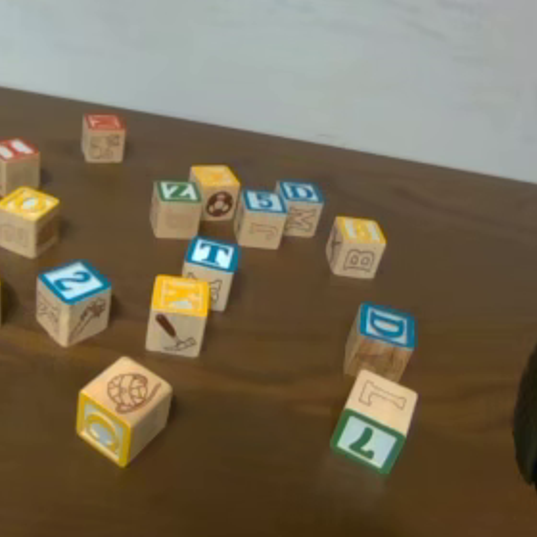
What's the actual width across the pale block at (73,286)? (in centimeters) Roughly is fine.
Roughly 4 centimeters.
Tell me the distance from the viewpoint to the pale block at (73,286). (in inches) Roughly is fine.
Roughly 13 inches.
